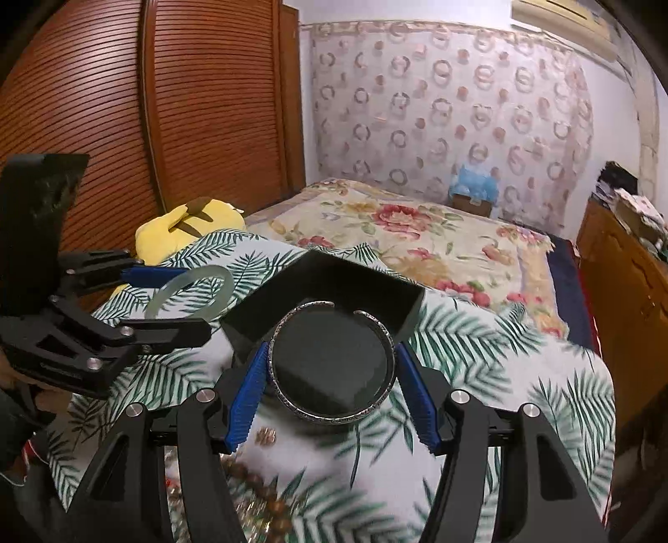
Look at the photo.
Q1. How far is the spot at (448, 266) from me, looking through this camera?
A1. It's roughly 814 millimeters from the lens.

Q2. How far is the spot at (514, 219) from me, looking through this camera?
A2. It's roughly 1583 millimeters from the lens.

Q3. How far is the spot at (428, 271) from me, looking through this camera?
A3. It's roughly 790 millimeters from the lens.

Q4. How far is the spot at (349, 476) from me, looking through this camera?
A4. It's roughly 145 millimeters from the lens.

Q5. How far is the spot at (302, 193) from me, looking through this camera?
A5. It's roughly 1337 millimeters from the lens.

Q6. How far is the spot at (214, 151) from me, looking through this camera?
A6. It's roughly 886 millimeters from the lens.

